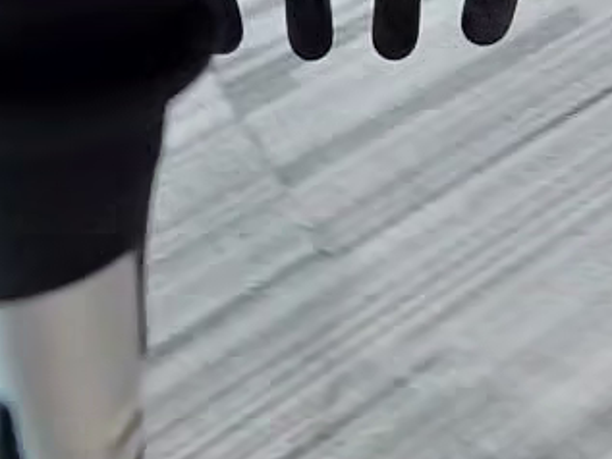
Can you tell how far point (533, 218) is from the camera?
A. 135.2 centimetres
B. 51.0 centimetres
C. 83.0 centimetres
B
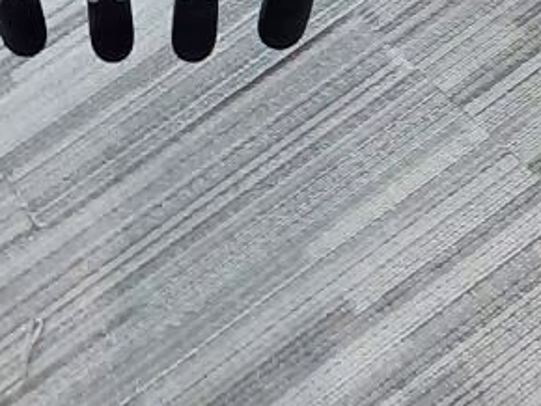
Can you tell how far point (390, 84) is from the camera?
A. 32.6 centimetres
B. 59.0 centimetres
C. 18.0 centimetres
B
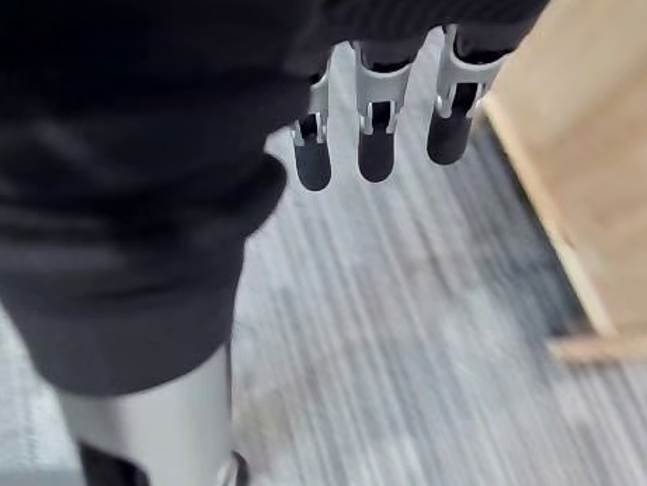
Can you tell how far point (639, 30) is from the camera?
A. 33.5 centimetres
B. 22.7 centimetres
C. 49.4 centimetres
C
